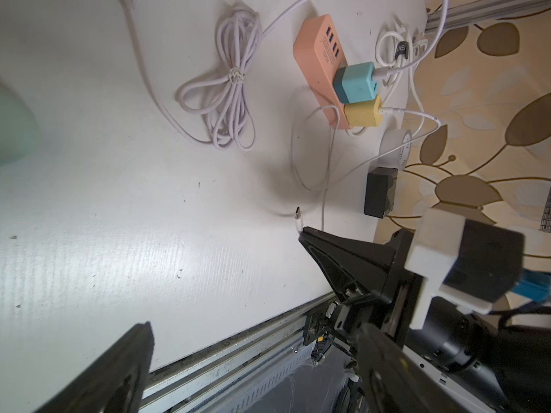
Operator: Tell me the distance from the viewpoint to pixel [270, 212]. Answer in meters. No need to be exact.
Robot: 0.32
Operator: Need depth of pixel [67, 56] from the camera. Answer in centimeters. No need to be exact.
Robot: 13
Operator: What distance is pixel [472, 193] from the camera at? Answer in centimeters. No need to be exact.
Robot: 66
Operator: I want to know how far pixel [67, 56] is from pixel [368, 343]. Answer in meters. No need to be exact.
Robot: 0.22
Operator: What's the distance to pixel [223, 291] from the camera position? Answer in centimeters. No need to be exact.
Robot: 28
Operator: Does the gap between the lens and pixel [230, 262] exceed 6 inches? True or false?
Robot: true
